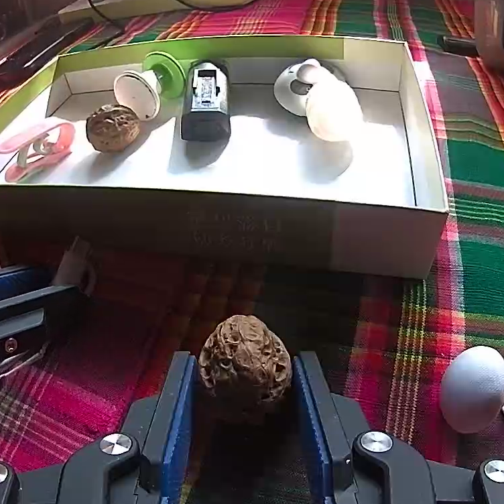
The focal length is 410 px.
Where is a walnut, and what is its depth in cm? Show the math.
Location: (244, 364)
Opposite edges: (208, 338), (279, 406)
Size in pixels = sqrt((279 - 208)**2 + (406 - 338)**2) = 98 px
Actual size ~ 2.7 cm
Distance = focal length * actual size / size in pixels = 410 * 2.7 / 98 = 11.3 cm
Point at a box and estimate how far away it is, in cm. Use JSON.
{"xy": [348, 231], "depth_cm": 13.3}
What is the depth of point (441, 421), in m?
0.111
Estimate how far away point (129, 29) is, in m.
0.391
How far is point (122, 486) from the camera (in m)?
0.070
